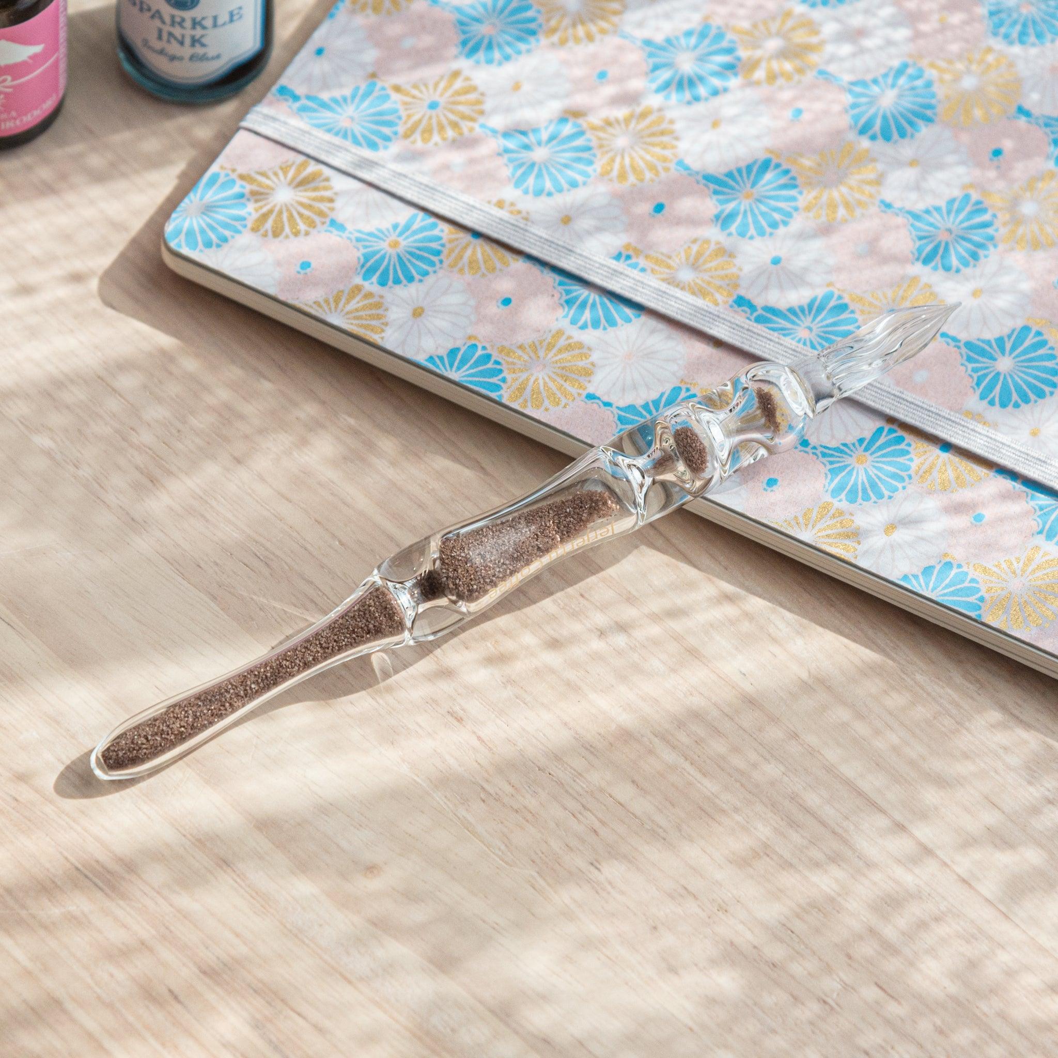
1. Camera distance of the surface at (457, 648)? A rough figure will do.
31 centimeters.
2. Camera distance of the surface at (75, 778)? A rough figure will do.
29 centimeters.
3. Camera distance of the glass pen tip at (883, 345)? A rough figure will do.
31 centimeters.
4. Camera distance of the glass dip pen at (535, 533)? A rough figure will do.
30 centimeters.
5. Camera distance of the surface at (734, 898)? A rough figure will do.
30 centimeters.
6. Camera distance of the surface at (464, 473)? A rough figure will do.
32 centimeters.
